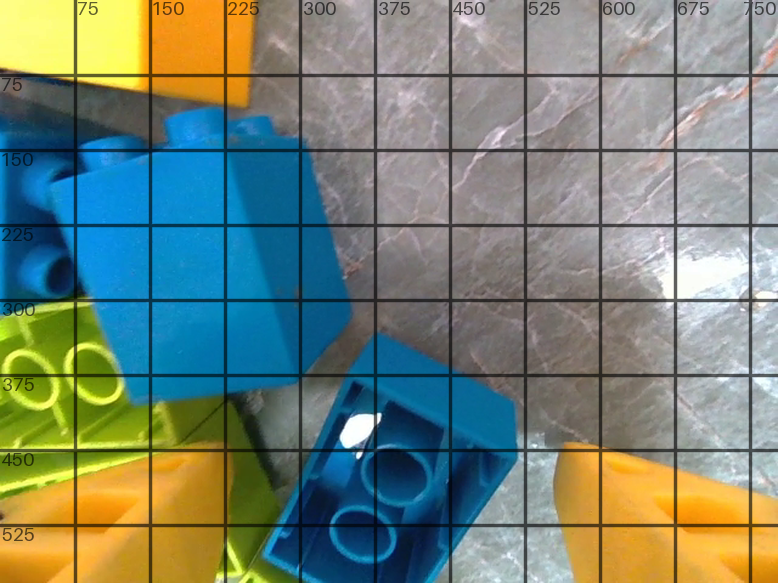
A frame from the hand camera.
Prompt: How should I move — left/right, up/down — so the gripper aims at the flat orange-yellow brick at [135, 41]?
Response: Left: 0.035 m, then up: 0.075 m

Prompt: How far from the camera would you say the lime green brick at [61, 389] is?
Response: 0.097 m

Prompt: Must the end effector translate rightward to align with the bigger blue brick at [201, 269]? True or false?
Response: False

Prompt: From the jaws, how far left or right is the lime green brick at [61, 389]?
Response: Left: 0.069 m

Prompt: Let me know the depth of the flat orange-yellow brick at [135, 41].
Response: 0.063 m

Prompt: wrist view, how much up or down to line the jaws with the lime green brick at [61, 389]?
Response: Up: 0.011 m

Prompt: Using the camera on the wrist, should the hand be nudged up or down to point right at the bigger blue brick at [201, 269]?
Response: Up

